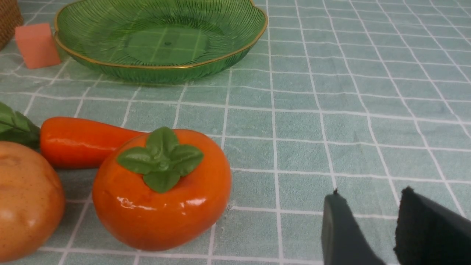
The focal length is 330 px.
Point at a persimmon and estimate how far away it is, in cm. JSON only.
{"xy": [160, 190], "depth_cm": 19.4}
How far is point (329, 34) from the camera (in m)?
0.478
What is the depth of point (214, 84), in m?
0.373
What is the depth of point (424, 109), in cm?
35.9
